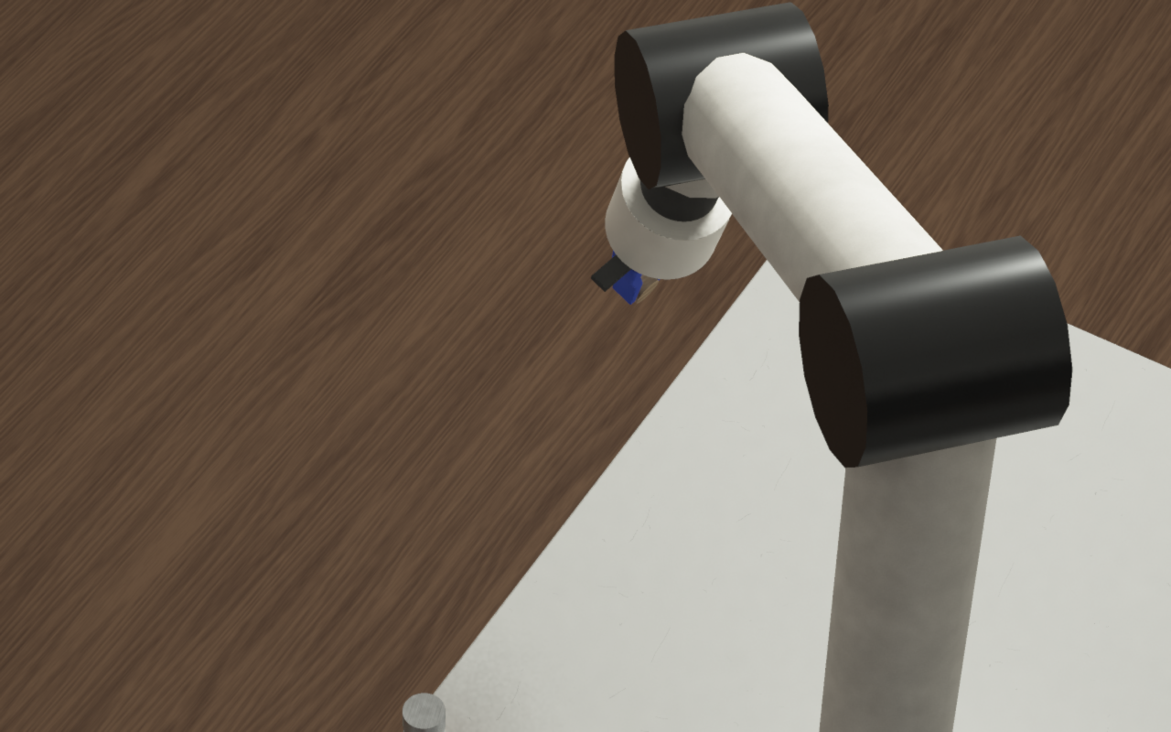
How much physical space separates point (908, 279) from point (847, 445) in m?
0.096

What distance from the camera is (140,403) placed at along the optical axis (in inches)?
137.49

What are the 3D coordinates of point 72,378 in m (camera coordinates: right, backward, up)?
(-0.619, -3.515, -0.015)

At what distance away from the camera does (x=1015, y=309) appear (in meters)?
1.536

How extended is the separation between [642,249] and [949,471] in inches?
21.06

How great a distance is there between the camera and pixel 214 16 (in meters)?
3.949

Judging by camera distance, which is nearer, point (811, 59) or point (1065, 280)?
point (811, 59)

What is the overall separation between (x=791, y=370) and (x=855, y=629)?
0.967 m

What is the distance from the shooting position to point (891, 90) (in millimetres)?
3901

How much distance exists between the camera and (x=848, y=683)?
1.728 metres

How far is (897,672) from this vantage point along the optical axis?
1.700 meters

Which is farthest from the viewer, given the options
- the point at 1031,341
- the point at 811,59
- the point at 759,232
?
the point at 811,59

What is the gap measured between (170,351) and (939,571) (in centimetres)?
203.7

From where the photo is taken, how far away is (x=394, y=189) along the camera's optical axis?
3744mm

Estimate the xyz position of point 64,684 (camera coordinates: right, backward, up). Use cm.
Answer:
(-57.6, -322.1, -35.3)

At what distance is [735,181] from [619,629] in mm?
747

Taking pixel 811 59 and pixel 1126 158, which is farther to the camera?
pixel 1126 158

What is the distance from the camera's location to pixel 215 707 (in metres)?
3.209

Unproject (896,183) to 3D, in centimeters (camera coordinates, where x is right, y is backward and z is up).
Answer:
(40.4, -378.5, 23.7)

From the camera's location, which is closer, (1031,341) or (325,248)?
(1031,341)

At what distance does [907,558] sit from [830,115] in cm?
227.8

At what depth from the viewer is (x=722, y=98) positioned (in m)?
1.853

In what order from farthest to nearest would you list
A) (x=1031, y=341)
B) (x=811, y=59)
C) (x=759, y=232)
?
(x=811, y=59) > (x=759, y=232) > (x=1031, y=341)
